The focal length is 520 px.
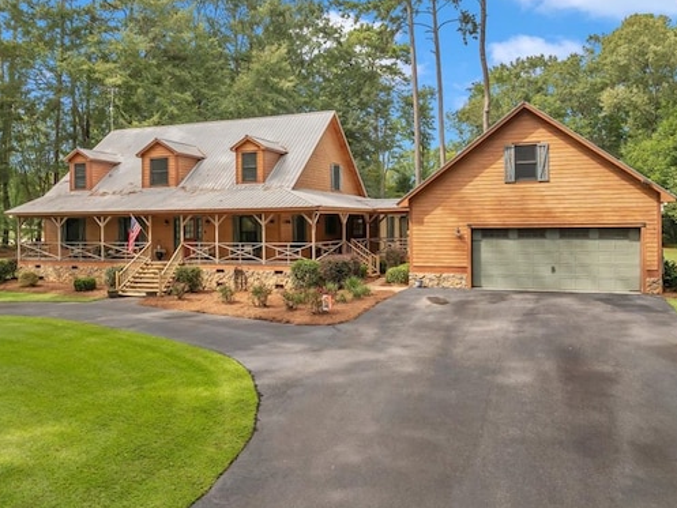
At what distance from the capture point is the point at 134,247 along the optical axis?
79.3 ft

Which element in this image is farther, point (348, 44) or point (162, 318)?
point (348, 44)

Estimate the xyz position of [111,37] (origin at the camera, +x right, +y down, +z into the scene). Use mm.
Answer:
(-18369, -17503, 40014)

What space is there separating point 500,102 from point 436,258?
40.4 meters

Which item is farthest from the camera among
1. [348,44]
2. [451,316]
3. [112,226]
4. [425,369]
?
[348,44]

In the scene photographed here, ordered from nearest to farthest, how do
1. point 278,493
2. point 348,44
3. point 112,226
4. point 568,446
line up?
point 278,493 → point 568,446 → point 112,226 → point 348,44

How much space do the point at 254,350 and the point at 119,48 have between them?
33.4 meters

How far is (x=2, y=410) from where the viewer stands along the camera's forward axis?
27.6 feet

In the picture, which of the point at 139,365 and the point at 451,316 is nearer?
the point at 139,365

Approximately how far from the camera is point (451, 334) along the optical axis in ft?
44.2

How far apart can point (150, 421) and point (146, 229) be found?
18.9 metres

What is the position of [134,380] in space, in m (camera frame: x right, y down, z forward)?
(-3.96, 2.45, 9.97)

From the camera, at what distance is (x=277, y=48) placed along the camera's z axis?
4179 centimetres

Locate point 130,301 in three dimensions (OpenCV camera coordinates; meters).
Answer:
(-7.94, 1.80, 19.41)

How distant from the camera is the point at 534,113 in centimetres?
1897

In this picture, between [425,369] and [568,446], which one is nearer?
[568,446]

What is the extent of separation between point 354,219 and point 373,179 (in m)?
26.5

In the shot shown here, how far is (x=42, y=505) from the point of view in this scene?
5.76 m

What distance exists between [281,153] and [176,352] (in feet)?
51.2

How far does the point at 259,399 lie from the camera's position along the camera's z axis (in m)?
9.05

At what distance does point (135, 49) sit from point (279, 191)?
22475 mm

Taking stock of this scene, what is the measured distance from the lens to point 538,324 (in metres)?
14.1

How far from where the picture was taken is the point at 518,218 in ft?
63.5
